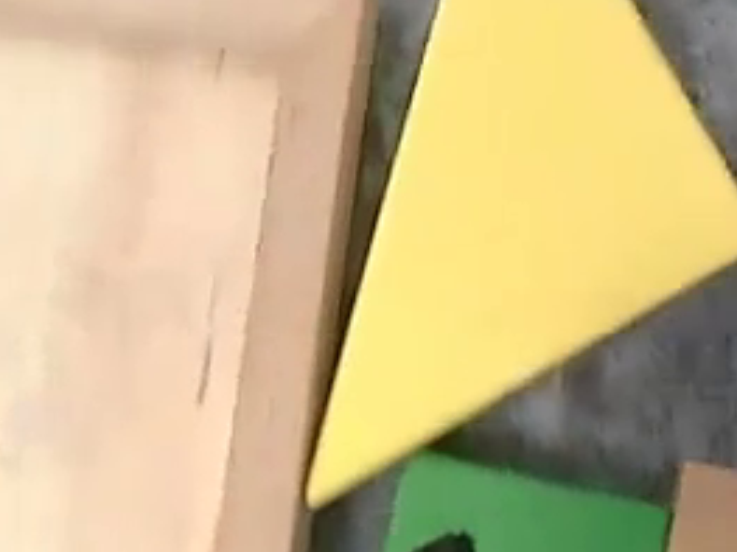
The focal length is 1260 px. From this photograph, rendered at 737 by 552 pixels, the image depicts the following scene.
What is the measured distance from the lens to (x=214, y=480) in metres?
0.17

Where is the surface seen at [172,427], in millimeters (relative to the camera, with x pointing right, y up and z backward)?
(-26, -21, -175)

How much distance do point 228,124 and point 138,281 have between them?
0.02m

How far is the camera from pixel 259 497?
0.17 metres

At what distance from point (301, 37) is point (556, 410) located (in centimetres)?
5.9

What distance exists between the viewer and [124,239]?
180 millimetres

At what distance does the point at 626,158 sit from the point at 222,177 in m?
0.05

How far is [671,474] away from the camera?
165 millimetres

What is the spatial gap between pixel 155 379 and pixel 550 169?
0.198 feet

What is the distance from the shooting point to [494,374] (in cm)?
16.3

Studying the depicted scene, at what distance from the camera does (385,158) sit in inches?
6.99

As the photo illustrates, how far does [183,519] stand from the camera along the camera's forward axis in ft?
0.57

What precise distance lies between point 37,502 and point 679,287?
0.298ft

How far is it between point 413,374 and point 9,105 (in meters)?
0.07

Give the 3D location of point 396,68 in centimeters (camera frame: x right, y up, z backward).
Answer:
(0.4, 2.9, -17.9)

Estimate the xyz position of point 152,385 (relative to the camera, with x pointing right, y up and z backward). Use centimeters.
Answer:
(-2.9, -1.5, -17.7)

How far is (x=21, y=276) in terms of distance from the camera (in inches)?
7.16

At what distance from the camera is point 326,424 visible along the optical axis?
0.17 meters
